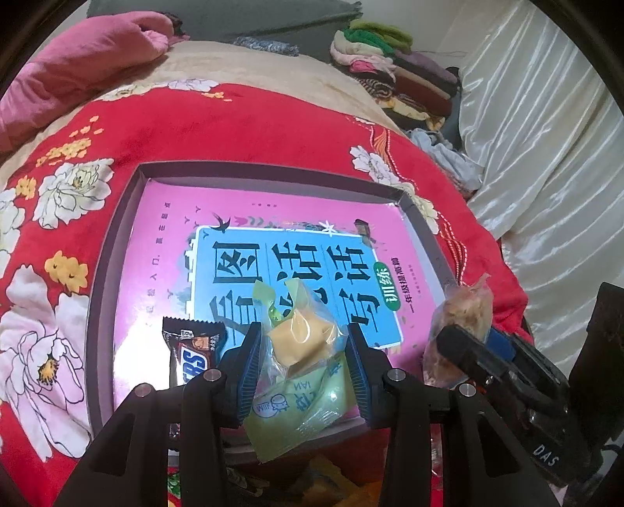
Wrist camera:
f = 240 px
The 3D distance between pixel (309,414) and pixel (345,307) comes to 102 mm.
Pixel (351,339) and pixel (345,307) differ in depth, and the closer of them is pixel (351,339).
From where the picture was taken, pixel (309,414) is about 101 mm away.
Of pixel (282,429) and pixel (151,429), the one farther from the camera is pixel (282,429).
